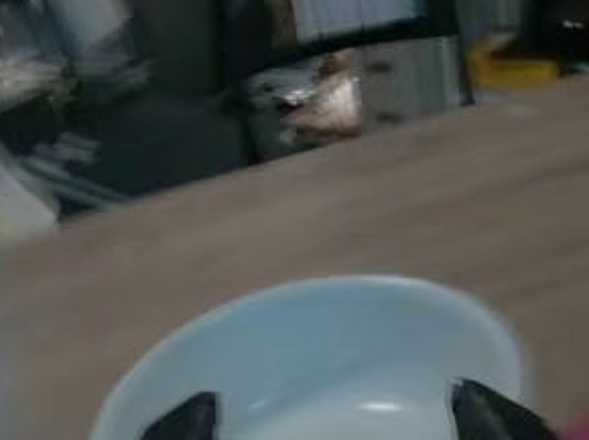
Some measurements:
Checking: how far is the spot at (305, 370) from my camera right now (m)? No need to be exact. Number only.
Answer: 0.33
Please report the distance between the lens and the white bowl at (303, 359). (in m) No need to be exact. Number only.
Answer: 0.33
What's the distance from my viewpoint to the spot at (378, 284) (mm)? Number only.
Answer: 323
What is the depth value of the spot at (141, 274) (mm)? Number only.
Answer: 502
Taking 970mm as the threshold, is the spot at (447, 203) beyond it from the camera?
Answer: nope
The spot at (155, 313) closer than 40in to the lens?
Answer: yep
